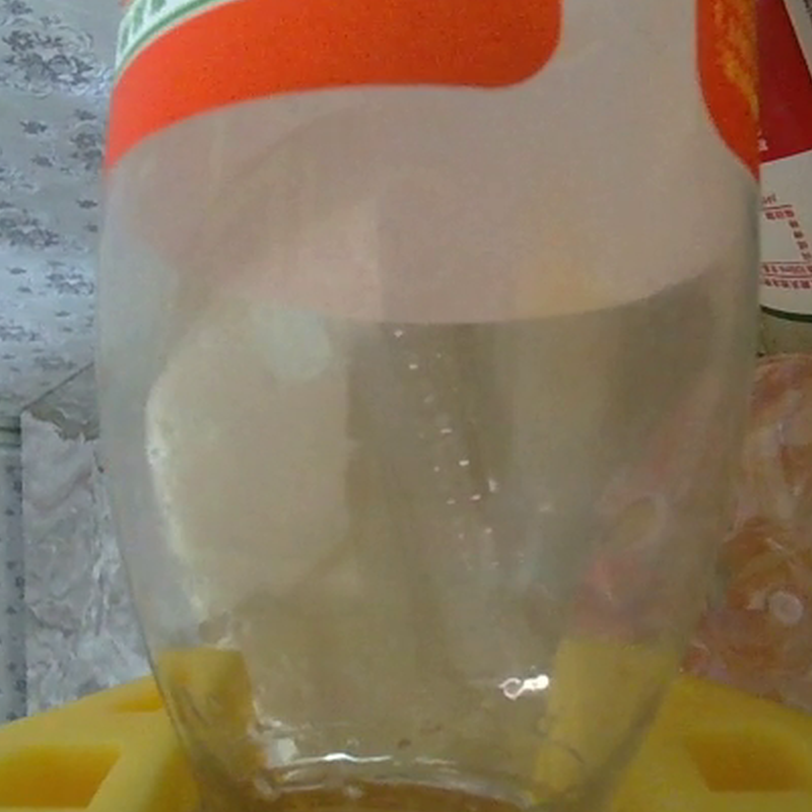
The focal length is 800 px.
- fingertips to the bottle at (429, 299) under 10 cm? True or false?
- True.
